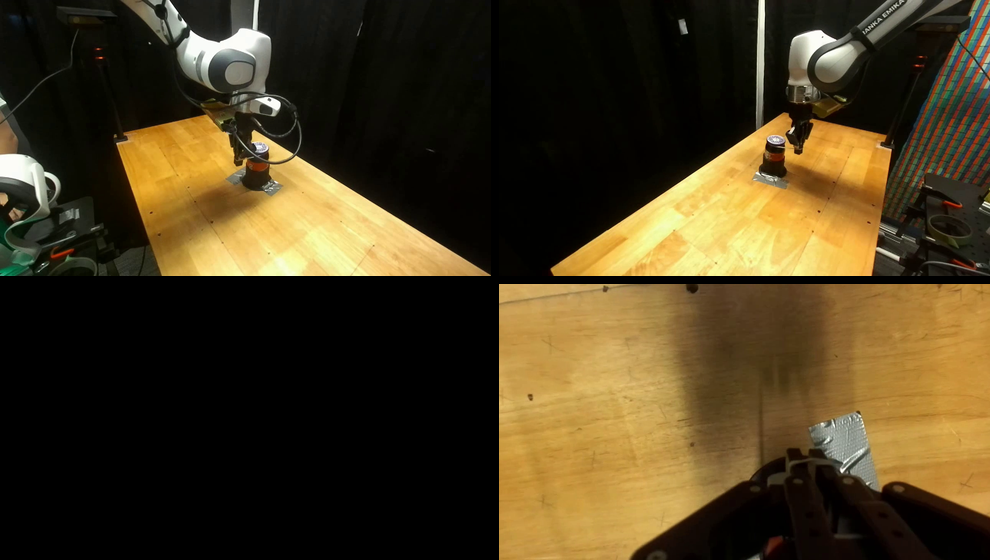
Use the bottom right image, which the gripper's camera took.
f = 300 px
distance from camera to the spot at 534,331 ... 25.1 cm
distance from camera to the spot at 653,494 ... 28.9 cm
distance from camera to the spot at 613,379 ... 26.1 cm
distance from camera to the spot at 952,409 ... 27.0 cm
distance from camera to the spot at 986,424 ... 27.4 cm
